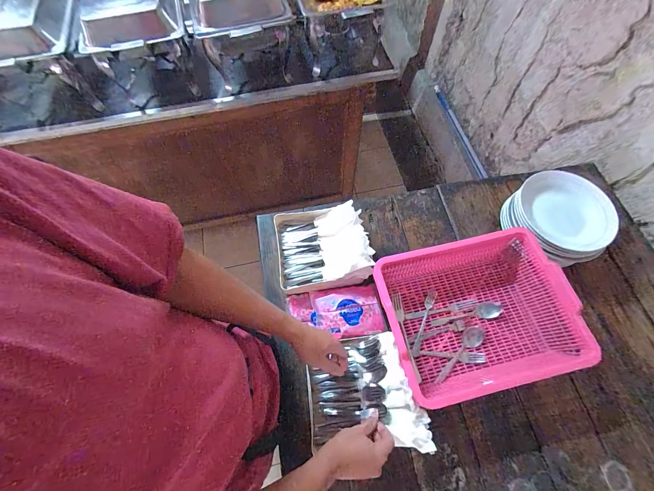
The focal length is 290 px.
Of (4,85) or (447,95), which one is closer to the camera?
(4,85)

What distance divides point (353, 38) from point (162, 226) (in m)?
0.854

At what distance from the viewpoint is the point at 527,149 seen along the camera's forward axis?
1.229m

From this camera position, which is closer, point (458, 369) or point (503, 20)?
point (458, 369)

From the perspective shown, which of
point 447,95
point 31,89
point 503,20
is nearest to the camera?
point 31,89

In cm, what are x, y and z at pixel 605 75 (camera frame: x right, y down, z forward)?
(84.8, -51.9, 87.4)

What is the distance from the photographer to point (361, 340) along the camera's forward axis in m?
0.645

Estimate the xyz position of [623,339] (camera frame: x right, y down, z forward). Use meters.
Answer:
(0.719, 0.228, 0.695)

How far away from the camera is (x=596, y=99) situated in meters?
0.916

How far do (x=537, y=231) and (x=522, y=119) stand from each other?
76.4cm

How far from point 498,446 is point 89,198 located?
817 millimetres

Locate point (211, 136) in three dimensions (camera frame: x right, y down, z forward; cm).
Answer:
(-39.4, -37.2, 98.2)

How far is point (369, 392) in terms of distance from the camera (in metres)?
0.598

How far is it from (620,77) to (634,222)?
1.398 ft

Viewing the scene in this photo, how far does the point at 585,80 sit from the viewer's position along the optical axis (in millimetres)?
937

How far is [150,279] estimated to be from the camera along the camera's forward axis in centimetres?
29.7

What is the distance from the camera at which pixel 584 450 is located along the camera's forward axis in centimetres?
60.0

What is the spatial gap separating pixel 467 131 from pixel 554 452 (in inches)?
58.79

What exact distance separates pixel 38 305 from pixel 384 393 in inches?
22.31

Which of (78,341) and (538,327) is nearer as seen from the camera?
(78,341)

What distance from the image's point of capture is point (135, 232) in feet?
1.031

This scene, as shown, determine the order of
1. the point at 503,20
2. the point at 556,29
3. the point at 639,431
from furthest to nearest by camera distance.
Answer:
the point at 503,20 → the point at 556,29 → the point at 639,431

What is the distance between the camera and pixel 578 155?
100.5 cm
